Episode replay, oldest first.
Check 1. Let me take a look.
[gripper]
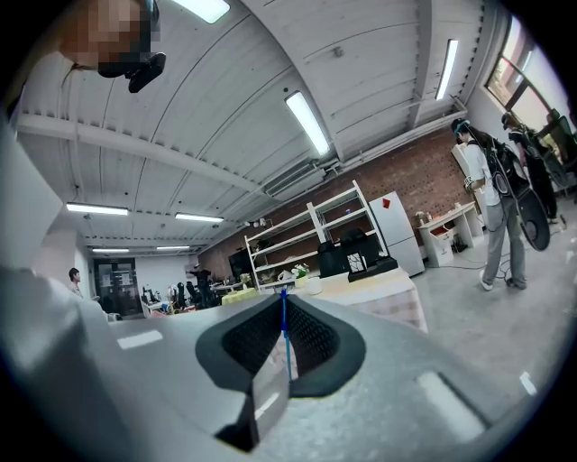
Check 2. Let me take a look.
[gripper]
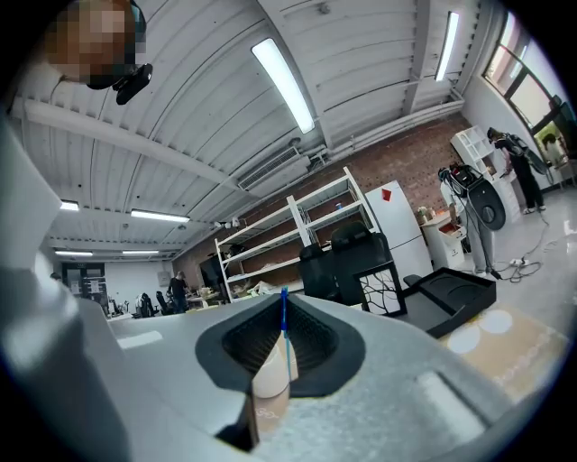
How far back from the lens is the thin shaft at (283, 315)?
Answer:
approx. 0.09 m
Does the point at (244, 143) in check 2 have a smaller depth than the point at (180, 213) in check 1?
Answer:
yes
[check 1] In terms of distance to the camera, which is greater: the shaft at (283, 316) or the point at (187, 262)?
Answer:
the point at (187, 262)
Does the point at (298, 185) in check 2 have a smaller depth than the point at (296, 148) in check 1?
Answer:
no
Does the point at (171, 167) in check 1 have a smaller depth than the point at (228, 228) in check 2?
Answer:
yes
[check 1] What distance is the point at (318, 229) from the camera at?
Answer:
approx. 2.55 m
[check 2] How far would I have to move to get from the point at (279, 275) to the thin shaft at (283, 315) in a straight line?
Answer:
approx. 2.68 m
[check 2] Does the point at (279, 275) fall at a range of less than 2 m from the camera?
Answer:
no
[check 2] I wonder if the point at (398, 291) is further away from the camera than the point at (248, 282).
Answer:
no
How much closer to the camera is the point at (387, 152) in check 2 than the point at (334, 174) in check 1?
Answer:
0.85 m
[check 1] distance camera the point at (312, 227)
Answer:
approx. 3.27 m
